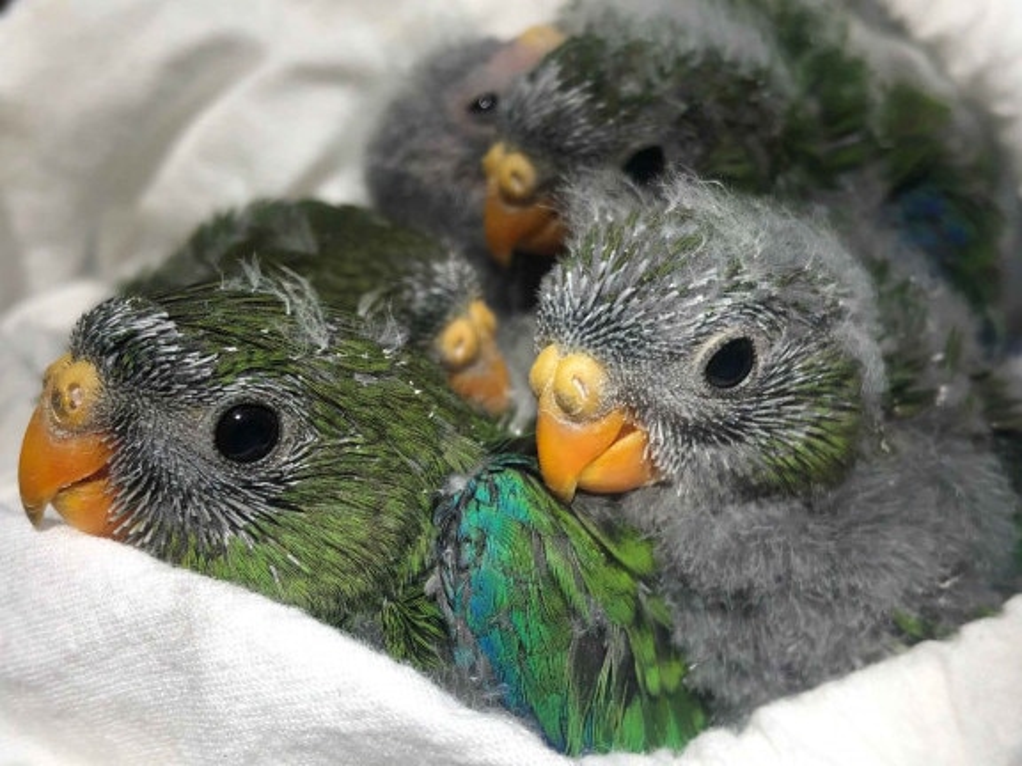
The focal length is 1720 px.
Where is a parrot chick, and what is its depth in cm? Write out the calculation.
Pixel: (355, 504)
Opposite edges: (73, 344), (701, 711)
Size in the image = √((701 - 73)² + (711 - 344)²) = 727 px
Physical size ≈ 7.5 cm
Distance from the camera = focal length · physical size / size in the image = 1720 · 7.5 / 727 = 17.7 cm
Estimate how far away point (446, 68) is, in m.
0.253
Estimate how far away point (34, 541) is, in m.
0.178
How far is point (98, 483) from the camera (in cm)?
17.6
